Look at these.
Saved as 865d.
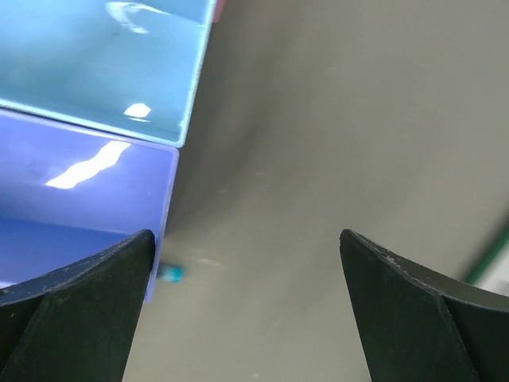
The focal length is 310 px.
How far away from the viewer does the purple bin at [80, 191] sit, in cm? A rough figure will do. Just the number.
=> 18
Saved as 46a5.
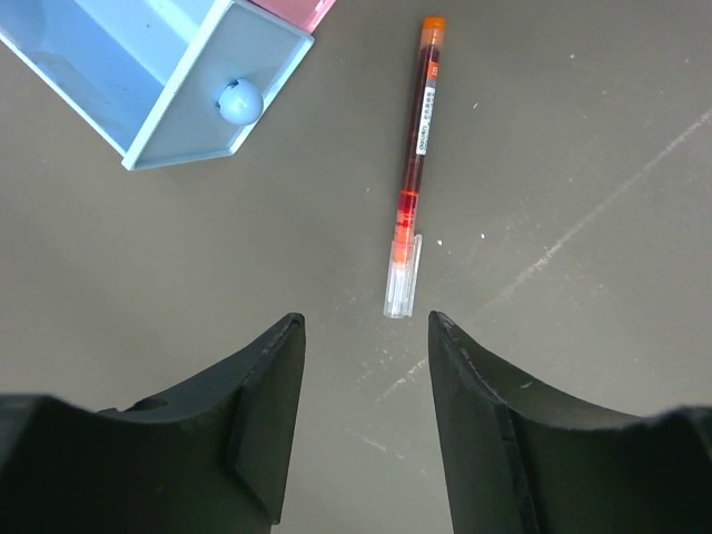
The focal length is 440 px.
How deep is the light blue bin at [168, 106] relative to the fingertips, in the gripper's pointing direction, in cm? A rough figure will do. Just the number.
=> 6
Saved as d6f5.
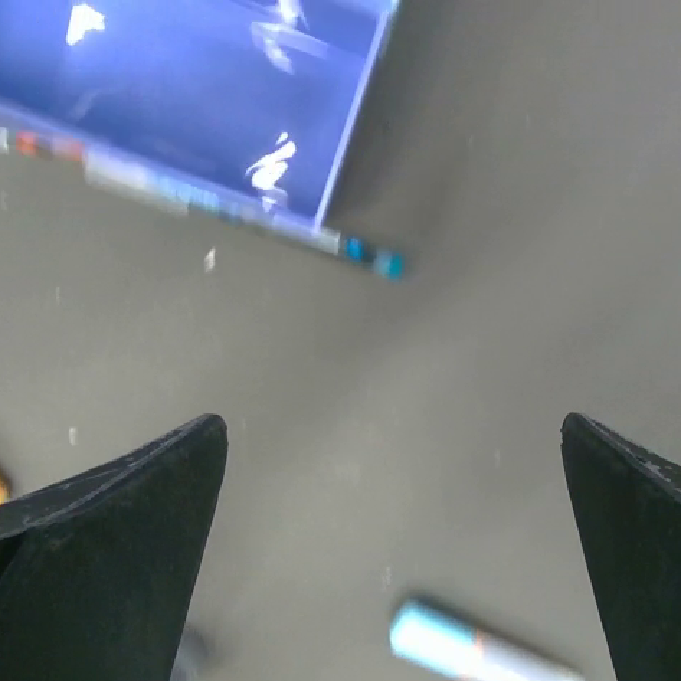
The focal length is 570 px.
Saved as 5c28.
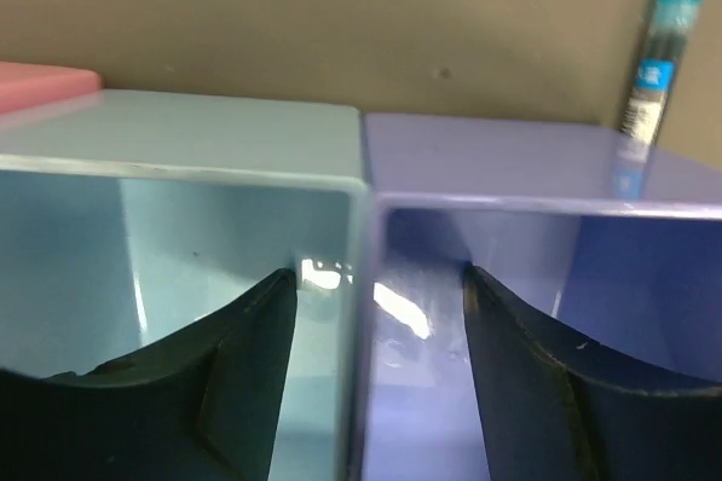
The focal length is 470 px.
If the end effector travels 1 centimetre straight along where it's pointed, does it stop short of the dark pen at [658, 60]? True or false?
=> True
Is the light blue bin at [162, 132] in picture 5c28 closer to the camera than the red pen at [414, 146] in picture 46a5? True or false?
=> True
